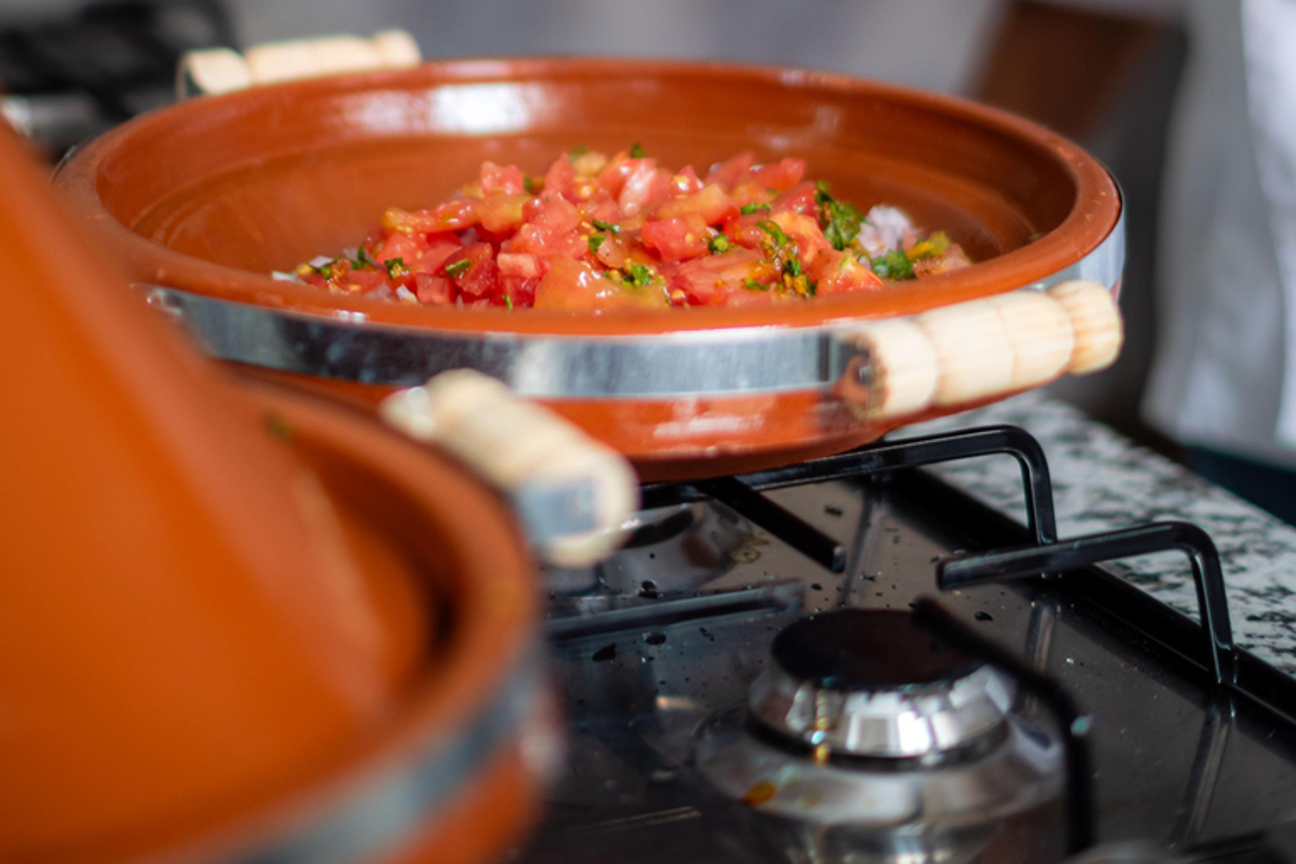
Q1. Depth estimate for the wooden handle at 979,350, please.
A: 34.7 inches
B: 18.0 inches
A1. B

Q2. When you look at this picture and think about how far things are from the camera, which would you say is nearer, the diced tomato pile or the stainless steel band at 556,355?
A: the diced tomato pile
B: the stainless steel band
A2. B

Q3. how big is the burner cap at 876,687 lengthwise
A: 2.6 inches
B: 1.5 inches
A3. A

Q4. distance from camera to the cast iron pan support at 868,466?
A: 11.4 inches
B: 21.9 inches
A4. B

